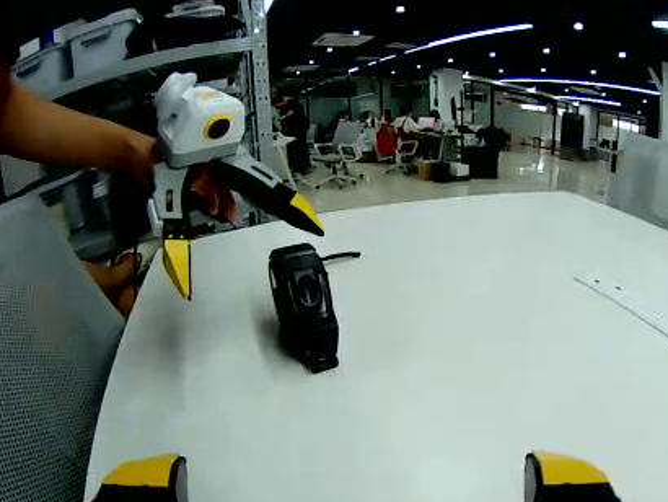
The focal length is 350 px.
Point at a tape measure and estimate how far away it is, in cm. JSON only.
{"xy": [305, 307], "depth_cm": 27.2}
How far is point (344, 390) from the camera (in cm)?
26.3
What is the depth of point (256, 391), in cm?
26.1
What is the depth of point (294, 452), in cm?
21.1
